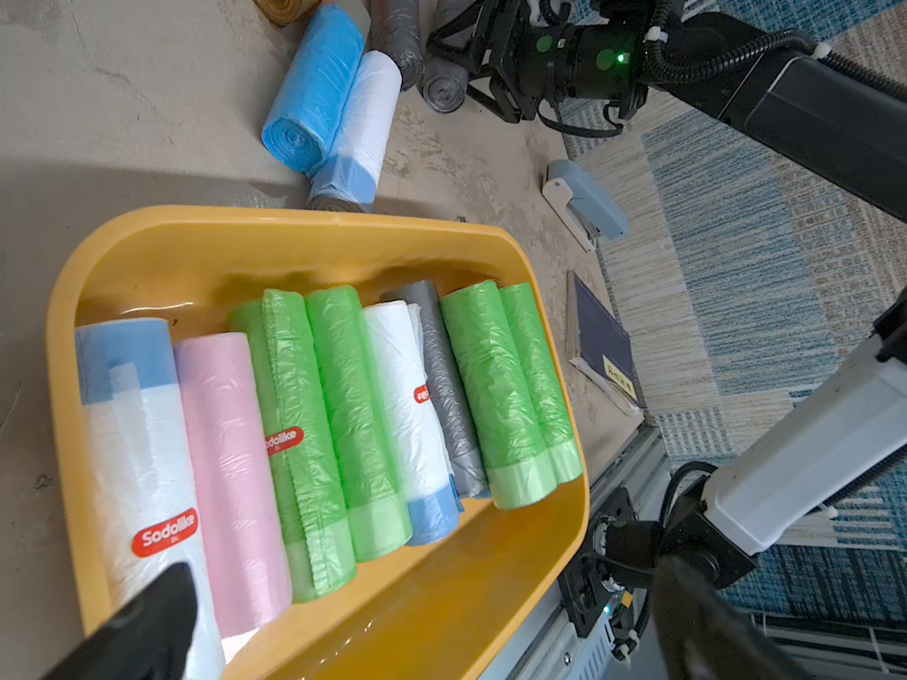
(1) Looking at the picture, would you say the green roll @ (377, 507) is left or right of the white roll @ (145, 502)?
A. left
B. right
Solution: B. right
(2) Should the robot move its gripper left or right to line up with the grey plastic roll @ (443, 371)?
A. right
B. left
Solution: A. right
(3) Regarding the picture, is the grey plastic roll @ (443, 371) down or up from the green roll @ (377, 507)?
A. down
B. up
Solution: B. up
